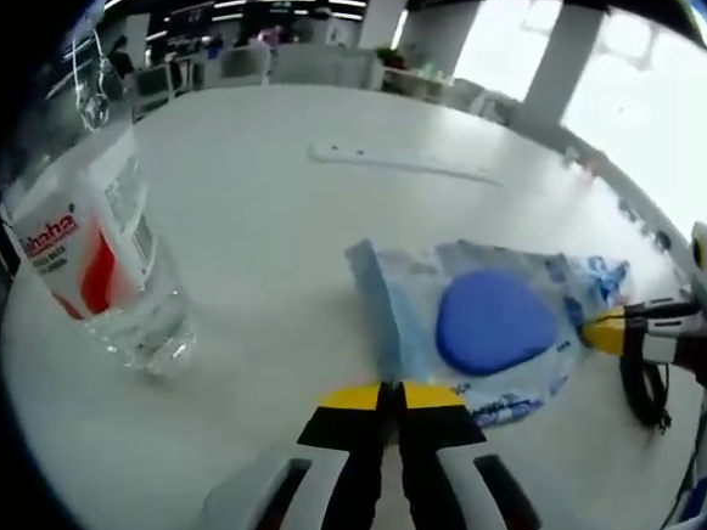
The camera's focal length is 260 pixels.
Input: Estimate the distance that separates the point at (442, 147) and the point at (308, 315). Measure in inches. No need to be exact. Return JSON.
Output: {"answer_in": 15}
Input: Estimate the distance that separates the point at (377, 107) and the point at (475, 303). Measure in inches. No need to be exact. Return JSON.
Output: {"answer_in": 22}
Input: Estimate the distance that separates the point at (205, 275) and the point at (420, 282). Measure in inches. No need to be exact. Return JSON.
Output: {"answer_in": 6}
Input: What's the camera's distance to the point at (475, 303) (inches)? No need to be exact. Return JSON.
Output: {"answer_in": 6}
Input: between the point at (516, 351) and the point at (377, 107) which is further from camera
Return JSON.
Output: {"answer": "point at (377, 107)"}
